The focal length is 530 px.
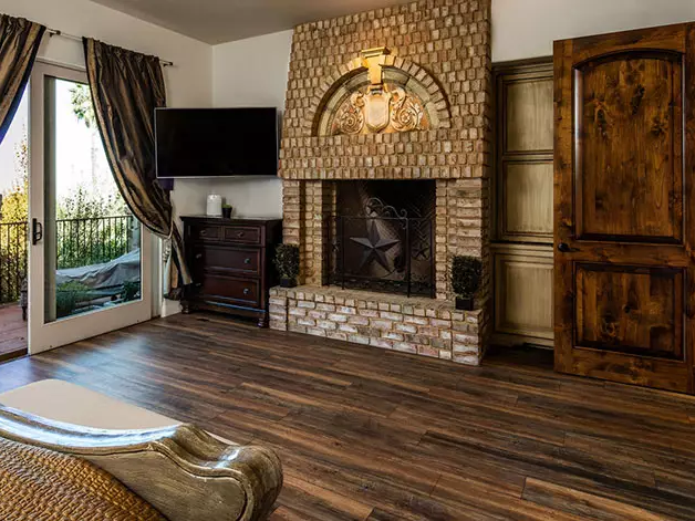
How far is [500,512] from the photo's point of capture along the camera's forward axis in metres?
2.09

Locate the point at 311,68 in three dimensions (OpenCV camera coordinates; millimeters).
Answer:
(-331, -1747, 4833)

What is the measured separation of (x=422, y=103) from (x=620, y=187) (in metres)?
1.67

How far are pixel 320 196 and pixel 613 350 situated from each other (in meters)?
2.65

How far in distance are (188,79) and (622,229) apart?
13.6 ft

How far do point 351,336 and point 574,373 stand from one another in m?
1.72

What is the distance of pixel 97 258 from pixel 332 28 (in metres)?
2.90

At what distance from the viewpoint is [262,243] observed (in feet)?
16.1

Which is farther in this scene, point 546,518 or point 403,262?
point 403,262

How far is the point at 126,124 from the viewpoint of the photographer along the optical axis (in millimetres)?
4558

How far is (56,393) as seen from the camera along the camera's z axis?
1.99 meters

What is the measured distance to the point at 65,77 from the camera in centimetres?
415

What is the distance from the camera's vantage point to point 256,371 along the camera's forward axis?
3699 mm

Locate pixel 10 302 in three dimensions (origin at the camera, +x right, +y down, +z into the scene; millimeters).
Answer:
(-3850, 481, 5880)

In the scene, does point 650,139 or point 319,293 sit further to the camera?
point 319,293

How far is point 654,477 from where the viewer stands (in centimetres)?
241

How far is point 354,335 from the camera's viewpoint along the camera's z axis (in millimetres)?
4519

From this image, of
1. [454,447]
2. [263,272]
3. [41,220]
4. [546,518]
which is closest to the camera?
[546,518]

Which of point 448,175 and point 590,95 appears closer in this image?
point 590,95

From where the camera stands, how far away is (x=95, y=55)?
4.23 meters

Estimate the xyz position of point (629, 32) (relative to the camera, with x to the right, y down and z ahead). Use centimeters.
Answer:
(175, -142, 344)

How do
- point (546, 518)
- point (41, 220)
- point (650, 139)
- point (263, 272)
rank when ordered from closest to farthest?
point (546, 518)
point (650, 139)
point (41, 220)
point (263, 272)

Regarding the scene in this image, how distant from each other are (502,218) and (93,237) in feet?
11.5
